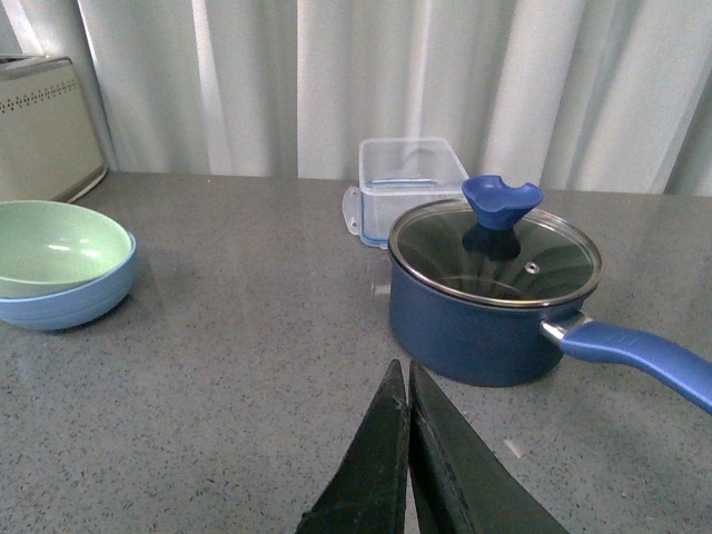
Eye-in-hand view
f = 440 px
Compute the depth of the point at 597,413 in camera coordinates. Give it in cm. That's 33.5 centimeters.
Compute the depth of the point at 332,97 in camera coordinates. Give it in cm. That's 66.3 centimeters.
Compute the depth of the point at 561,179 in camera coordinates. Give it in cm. That's 71.7 centimeters.
